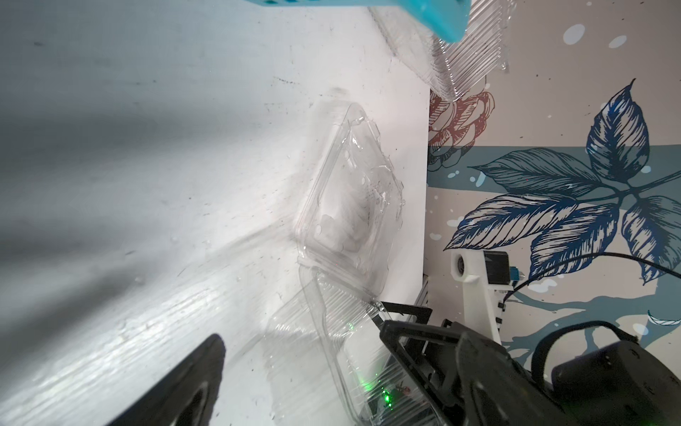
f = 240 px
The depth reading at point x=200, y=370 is 8 cm.
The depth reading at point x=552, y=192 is 41 cm.
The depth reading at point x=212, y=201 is 13 cm.
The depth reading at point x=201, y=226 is 13 cm.
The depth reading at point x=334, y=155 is 22 cm.
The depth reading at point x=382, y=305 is 29 cm.
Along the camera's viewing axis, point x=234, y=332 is 15 cm out.
